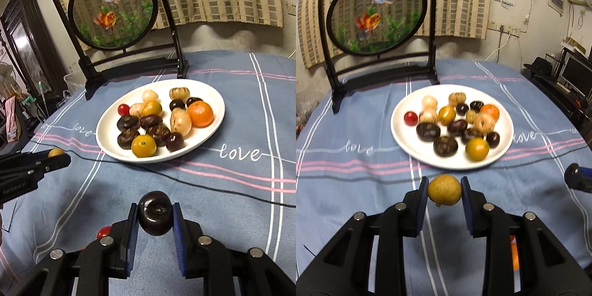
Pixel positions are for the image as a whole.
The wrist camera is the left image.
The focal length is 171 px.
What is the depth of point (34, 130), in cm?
212.7
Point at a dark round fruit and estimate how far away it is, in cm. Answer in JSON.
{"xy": [155, 215], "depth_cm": 11.0}
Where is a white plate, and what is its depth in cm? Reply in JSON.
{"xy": [214, 128], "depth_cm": 24.5}
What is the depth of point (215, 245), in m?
0.071
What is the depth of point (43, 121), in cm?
180.4
